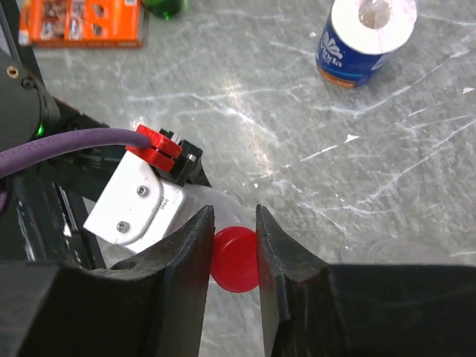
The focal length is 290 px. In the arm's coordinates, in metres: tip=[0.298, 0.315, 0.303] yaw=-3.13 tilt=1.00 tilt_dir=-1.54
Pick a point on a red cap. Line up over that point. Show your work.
Red cap: pixel (236, 260)
Going straight down, the gripper lands at: (249, 213)
Error right in the image ≈ 0.003 m
Error up in the image ≈ -0.023 m
Image right, in the arm's axes = (cos(yaw), sin(yaw)) = (cos(-3.13), sin(-3.13)) = (-1.000, -0.012)
Image up, in the arm's axes = (-sin(yaw), cos(yaw)) = (0.012, -1.000)
Move = error right * image right + error up * image up = 0.003 * (-1.000, -0.012) + (-0.023) * (0.012, -1.000) = (-0.003, 0.023) m
Target = tip + move = (0.298, 0.315) + (-0.003, 0.023) = (0.295, 0.338) m
Distance to move = sqrt((-0.003)^2 + 0.023^2) = 0.023 m
Already lined up (within 0.02 m)? 0.023 >= 0.02, so no
